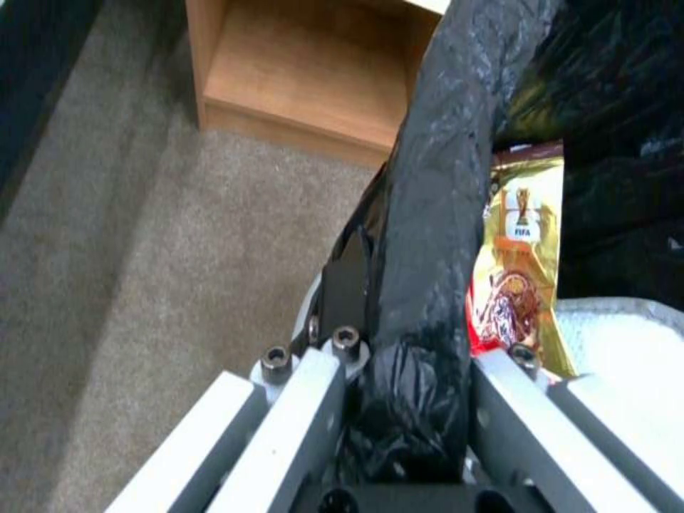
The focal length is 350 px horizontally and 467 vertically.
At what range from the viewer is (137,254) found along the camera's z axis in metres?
0.53

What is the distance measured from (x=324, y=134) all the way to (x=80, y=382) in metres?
0.46

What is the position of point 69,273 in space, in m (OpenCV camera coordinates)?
(-0.389, 0.019, 0.494)

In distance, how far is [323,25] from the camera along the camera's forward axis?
0.70 meters

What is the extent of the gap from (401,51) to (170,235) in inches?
20.85

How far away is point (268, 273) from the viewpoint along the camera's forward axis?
57.1 cm

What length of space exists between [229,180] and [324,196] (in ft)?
0.56

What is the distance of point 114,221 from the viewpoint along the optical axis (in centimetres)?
53.6

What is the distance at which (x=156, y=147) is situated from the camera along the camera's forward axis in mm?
595

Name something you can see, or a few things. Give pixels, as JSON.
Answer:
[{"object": "gold wrapper", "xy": [524, 264]}]

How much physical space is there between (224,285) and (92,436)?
22.0cm

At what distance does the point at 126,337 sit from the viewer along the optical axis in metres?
0.49

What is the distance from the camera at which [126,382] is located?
1.530ft

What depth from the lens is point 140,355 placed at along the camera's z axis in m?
0.48

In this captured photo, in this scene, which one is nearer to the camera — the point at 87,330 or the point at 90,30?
the point at 87,330

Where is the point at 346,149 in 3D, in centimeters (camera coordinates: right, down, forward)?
(1.2, -15.2, 66.4)

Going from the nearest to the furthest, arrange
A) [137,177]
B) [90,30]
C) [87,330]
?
1. [87,330]
2. [137,177]
3. [90,30]
